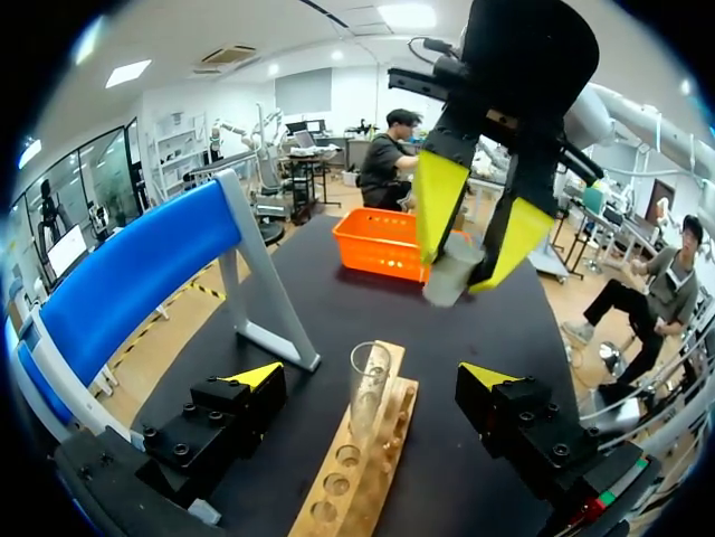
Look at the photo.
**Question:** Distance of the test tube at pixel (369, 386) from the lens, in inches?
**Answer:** Roughly 4.7 inches.

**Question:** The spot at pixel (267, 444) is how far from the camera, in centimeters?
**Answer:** 22.7 centimeters or so.

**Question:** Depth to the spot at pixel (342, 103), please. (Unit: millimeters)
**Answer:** I'd estimate 4242 millimeters.

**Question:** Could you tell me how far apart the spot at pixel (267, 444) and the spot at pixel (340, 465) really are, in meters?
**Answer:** 0.135 meters or so.

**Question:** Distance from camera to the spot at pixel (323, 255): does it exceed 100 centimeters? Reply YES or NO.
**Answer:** NO

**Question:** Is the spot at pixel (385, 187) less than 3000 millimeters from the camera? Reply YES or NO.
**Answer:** YES

